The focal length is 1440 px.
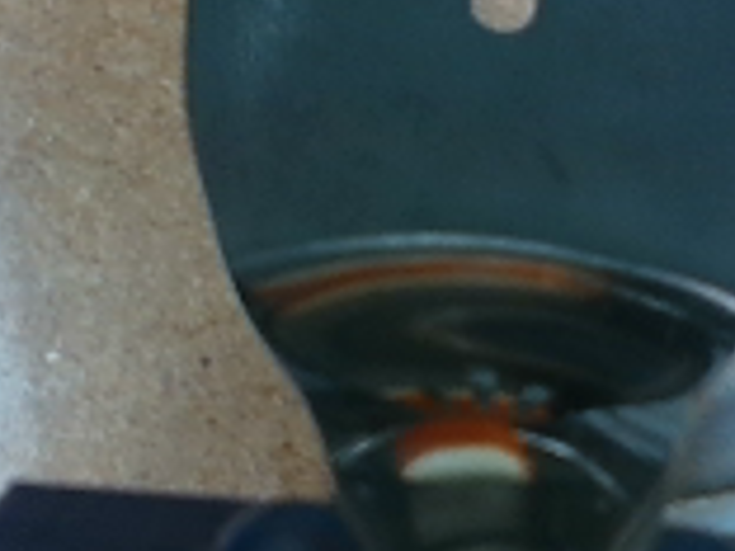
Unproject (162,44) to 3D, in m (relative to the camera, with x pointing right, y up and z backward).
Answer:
(-0.036, 0.041, -0.254)

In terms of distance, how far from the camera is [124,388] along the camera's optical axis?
25.3 cm

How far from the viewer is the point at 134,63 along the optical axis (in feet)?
0.83

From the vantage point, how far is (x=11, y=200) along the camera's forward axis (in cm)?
25.3

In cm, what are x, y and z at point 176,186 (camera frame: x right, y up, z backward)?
(-3.4, 1.6, -25.4)

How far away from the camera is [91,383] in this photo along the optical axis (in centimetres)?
25.3

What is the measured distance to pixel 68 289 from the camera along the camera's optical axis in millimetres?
253

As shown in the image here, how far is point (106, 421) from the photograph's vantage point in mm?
253

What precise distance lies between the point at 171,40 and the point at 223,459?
2.94 inches

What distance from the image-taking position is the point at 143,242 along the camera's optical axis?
0.25 metres

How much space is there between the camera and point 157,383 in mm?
253

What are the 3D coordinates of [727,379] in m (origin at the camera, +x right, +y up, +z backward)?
(0.064, -0.018, -0.258)

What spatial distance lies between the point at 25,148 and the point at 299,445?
0.233ft

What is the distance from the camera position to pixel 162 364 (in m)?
0.25
